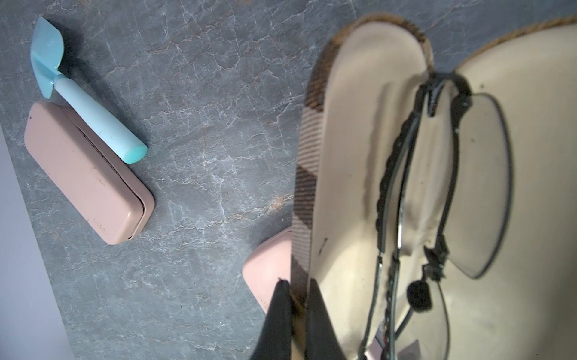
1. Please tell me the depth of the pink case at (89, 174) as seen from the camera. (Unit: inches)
8.5
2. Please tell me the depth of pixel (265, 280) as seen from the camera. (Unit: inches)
7.0
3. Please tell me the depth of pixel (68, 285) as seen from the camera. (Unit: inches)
12.8
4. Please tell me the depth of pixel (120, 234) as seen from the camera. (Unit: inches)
8.7
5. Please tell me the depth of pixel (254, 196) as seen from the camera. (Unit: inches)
7.9
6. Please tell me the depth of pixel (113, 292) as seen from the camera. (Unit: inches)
11.6
